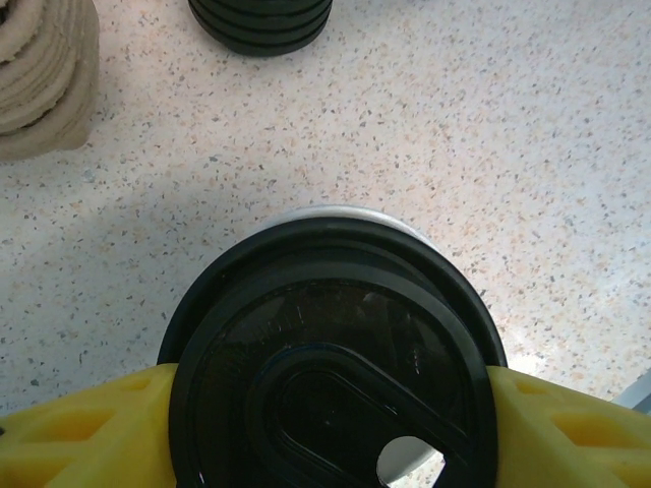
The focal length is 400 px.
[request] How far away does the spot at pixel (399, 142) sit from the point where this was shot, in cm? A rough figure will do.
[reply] 26 cm
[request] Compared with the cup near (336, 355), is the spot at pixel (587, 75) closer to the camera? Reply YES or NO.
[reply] NO
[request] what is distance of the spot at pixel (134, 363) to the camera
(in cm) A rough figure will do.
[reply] 22 cm
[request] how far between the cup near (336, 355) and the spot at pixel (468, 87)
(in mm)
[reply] 249 mm
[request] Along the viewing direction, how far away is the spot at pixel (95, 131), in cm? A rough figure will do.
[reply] 24 cm
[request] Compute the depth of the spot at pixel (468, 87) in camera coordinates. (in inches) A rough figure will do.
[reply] 11 in
